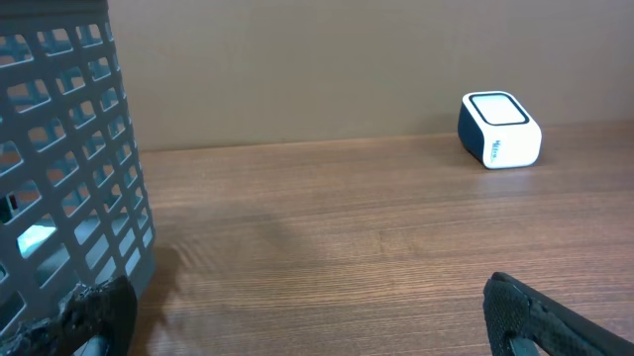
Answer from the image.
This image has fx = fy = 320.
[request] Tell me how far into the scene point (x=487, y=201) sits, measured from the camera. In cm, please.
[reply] About 42.5 centimetres.
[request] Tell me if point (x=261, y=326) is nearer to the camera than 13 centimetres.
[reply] No.
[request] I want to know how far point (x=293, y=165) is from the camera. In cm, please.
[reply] About 54.4 centimetres.
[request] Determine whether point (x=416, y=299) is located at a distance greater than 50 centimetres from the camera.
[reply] No.
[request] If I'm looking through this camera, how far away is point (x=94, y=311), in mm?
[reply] About 73 millimetres.
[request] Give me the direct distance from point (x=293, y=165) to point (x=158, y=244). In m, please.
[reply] About 0.241 metres.
